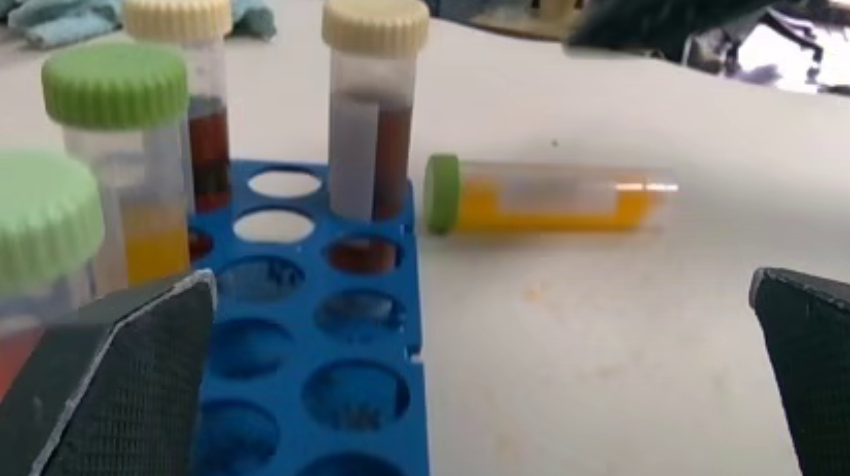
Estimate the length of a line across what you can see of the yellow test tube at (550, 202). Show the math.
True size ≈ 3.0 cm
Opposite edges: (550, 165), (550, 231)
Size in the image = 231 - 165 = 66 px
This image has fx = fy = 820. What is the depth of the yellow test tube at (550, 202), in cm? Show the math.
Distance = focal length · true size / size in the image = 820 · 3.0 / 66 = 37.3 cm
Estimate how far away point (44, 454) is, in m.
0.06
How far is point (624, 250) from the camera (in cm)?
36.3
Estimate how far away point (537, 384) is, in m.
0.28
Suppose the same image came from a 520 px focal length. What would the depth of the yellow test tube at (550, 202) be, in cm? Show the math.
Distance = focal length · true size / size in the image = 520 · 3.0 / 66 = 23.6 cm
